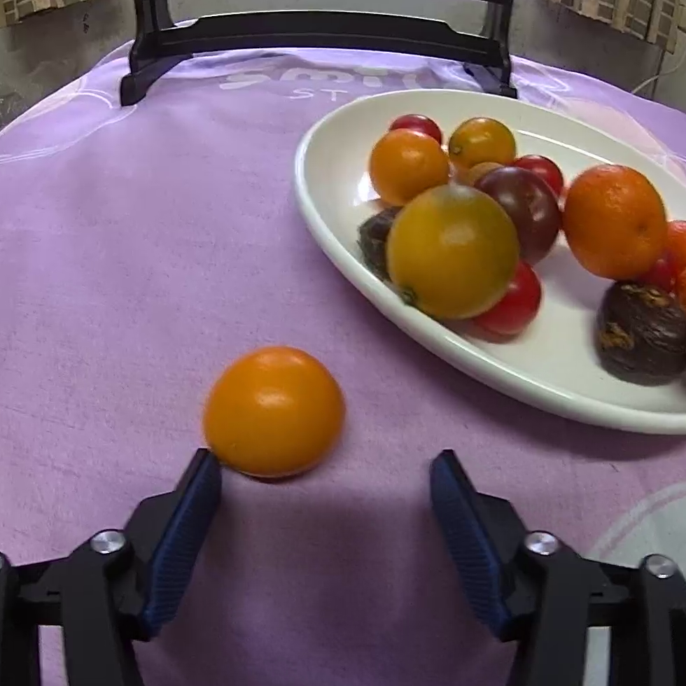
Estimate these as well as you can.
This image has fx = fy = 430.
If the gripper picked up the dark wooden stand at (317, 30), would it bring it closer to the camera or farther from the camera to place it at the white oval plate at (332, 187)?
Closer

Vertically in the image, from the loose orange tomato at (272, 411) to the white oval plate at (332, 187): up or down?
Up

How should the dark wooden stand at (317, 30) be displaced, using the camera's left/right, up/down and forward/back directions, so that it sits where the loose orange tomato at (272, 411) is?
Left: 6 mm, down: 319 mm, back: 222 mm

